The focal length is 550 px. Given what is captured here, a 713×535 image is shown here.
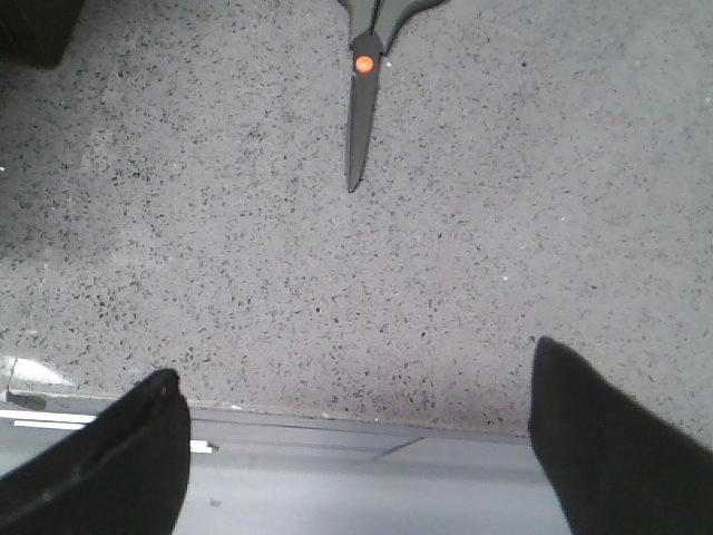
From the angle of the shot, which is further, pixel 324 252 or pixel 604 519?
pixel 324 252

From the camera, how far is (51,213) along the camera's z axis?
0.884 ft

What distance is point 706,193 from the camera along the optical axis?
0.309m

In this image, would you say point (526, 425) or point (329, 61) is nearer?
point (526, 425)

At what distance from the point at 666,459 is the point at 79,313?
0.243 m

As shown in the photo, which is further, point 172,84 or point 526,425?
point 172,84

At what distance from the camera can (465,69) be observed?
1.082 ft

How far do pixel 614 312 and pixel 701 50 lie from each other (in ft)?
0.653

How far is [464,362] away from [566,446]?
0.522 ft

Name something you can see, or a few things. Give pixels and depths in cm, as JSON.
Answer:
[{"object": "scissors", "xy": [362, 78], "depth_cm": 31.5}]

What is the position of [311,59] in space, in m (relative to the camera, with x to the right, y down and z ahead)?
(-0.024, -0.114, 0.322)

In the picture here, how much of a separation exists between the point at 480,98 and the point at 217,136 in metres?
0.152

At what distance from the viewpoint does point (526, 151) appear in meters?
0.309

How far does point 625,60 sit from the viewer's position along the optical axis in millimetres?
343

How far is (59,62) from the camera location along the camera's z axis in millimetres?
305

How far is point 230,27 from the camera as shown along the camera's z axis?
1.072ft

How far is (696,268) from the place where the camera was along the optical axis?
0.289 meters

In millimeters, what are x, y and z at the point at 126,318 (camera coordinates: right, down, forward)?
(-104, 29, 253)
